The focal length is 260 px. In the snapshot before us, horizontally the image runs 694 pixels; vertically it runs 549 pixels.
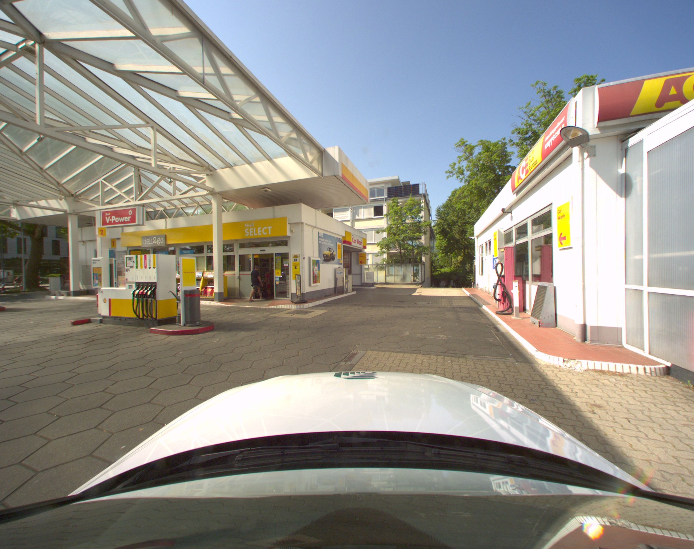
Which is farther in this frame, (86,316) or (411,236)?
(411,236)

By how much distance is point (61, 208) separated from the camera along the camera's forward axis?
1524cm

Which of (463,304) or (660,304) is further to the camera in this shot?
(463,304)

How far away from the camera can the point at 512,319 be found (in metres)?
6.78

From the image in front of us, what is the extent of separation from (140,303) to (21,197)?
1729 cm

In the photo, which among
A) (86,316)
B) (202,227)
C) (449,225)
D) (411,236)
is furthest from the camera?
(449,225)

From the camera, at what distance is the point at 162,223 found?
1388 centimetres

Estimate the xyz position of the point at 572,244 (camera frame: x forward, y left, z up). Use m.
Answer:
(4.78, -4.06, 0.52)

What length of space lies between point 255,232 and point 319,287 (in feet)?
13.1

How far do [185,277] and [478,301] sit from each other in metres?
10.6

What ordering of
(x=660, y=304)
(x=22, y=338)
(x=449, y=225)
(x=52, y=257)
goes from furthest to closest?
(x=52, y=257), (x=449, y=225), (x=22, y=338), (x=660, y=304)

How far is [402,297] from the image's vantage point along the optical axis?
13989 millimetres

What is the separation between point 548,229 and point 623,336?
9.34 ft

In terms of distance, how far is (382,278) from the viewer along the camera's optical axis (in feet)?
94.8

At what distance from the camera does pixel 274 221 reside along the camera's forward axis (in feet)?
37.6

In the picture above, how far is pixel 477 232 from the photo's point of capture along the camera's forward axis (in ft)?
55.0

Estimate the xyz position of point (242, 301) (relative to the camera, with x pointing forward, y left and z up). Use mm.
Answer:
(12016, 5075, -1280)

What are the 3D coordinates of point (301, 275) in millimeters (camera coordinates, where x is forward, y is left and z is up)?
(11537, 2226, -102)

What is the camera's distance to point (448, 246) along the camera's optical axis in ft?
120

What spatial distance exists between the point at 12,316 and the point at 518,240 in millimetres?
17467

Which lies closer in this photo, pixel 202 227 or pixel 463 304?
pixel 463 304

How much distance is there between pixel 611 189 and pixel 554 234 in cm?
149

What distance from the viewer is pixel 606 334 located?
4.54 meters
